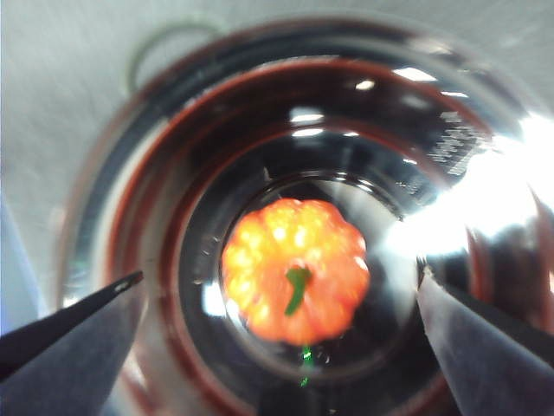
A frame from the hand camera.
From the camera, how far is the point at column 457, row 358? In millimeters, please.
109 mm
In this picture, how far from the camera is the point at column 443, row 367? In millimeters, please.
116 mm
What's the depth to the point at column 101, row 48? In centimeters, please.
34.0 cm
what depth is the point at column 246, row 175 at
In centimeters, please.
25.7 cm
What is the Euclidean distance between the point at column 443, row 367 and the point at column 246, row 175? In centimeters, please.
17.3 cm
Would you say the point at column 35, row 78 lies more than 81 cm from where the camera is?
no
